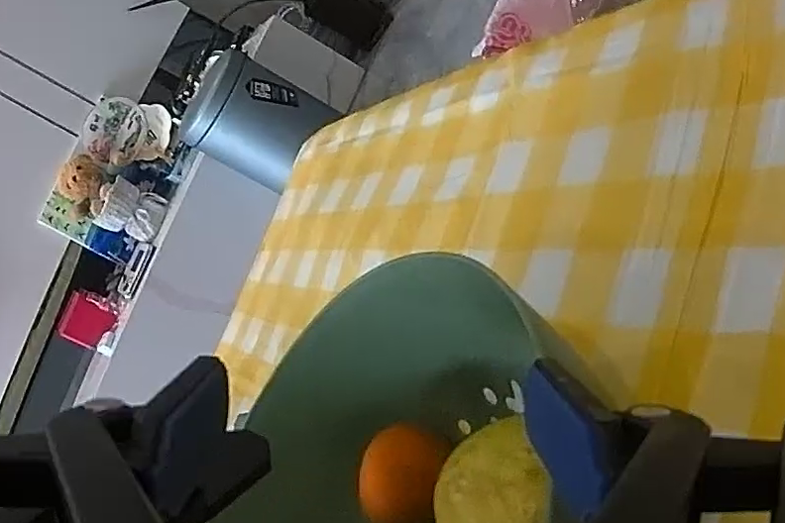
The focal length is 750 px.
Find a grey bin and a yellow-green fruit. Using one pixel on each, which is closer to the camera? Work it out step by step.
Grey bin: pixel (247, 118), depth ≈ 164.1 cm
Yellow-green fruit: pixel (478, 498), depth ≈ 20.5 cm
Depths: 20.5 < 164.1
Closer: yellow-green fruit
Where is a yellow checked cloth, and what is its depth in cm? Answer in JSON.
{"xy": [770, 189], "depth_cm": 23.4}
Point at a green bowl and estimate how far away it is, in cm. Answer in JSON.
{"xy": [428, 333], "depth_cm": 29.4}
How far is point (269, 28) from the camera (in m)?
1.903
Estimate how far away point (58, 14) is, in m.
1.922
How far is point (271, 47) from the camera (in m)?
1.889
